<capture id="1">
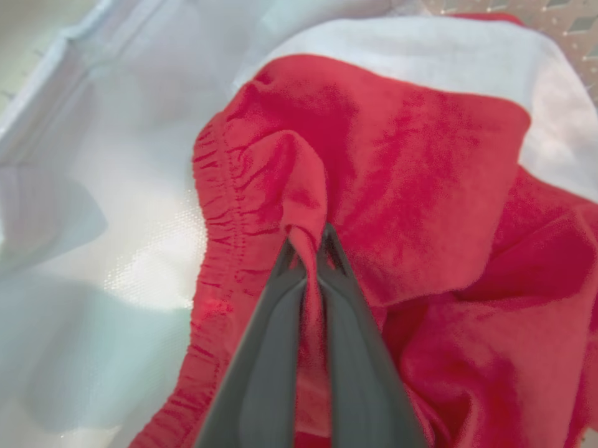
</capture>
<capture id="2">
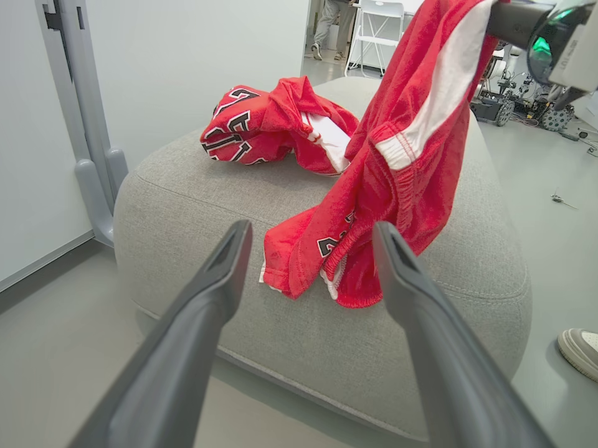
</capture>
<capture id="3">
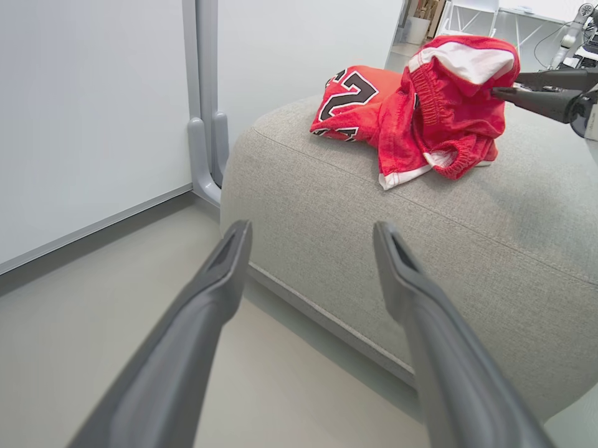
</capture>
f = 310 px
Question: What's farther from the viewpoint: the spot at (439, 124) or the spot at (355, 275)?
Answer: the spot at (355, 275)

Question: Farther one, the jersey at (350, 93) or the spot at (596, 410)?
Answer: The spot at (596, 410) is farther.

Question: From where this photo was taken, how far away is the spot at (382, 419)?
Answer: Estimated at 468 millimeters.

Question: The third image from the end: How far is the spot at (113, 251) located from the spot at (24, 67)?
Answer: Somewhere around 141 millimeters.

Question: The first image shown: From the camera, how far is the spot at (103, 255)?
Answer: The camera is 123 millimeters from the spot at (103, 255).

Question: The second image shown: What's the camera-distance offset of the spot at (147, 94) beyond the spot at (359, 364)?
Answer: About 338 millimeters further away.

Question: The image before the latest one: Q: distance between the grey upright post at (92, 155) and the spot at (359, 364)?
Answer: The distance is about 632 millimeters.

